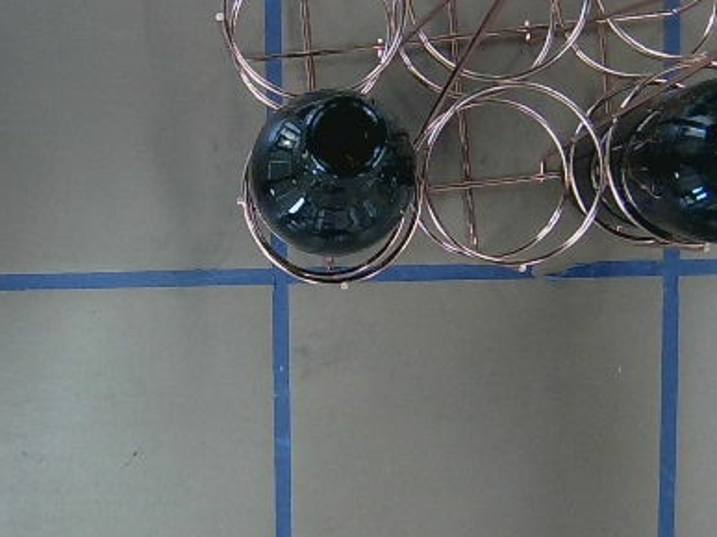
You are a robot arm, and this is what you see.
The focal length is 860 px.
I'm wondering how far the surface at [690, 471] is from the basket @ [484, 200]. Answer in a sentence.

The distance of the basket @ [484, 200] from the surface at [690, 471] is about 0.213 m.

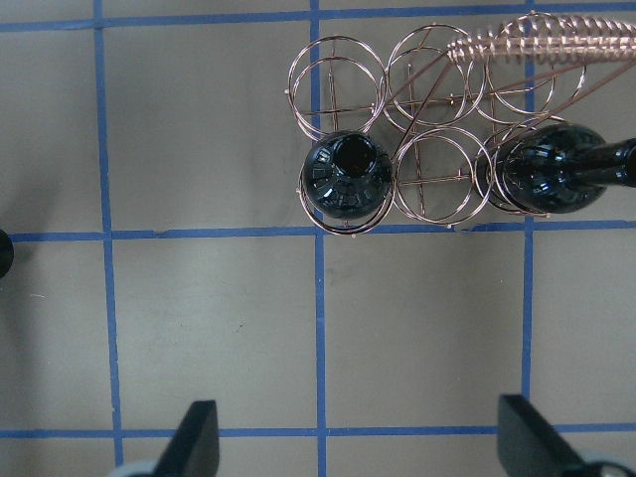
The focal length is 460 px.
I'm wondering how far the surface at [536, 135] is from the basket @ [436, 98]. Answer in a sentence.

The distance of the basket @ [436, 98] from the surface at [536, 135] is about 0.161 m.

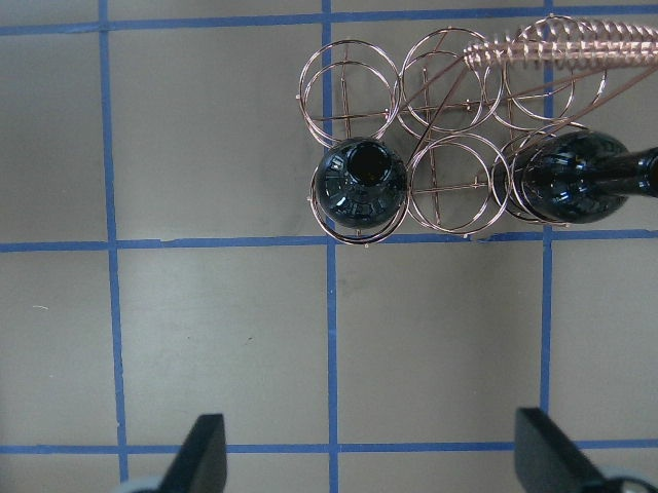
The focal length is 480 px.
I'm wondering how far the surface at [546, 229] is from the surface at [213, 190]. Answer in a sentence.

The distance of the surface at [213, 190] from the surface at [546, 229] is about 0.370 m.

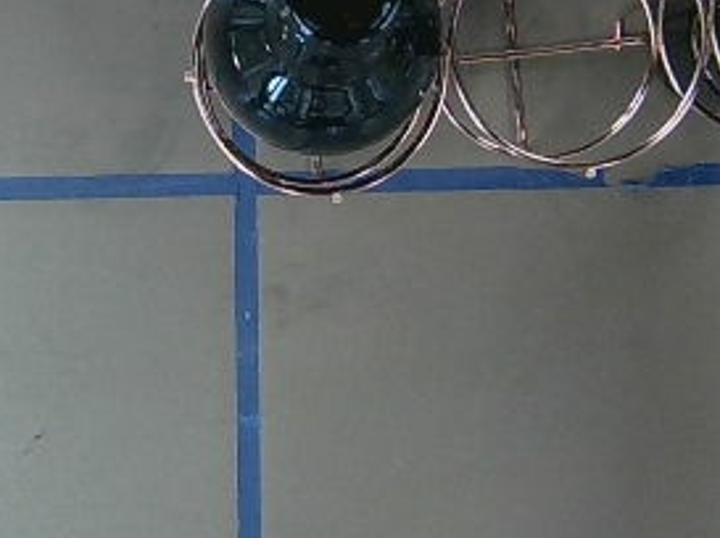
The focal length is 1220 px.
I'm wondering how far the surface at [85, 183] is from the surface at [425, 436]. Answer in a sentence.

The distance of the surface at [425, 436] from the surface at [85, 183] is about 0.185 m.

